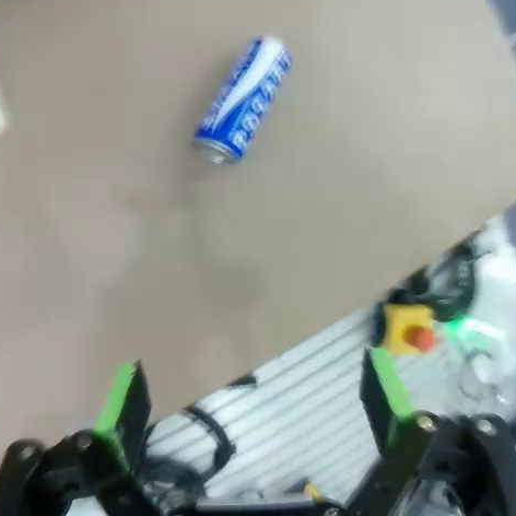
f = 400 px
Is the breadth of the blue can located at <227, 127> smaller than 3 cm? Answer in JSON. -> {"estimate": false}
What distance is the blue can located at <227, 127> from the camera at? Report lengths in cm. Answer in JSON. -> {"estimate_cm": 36.4}
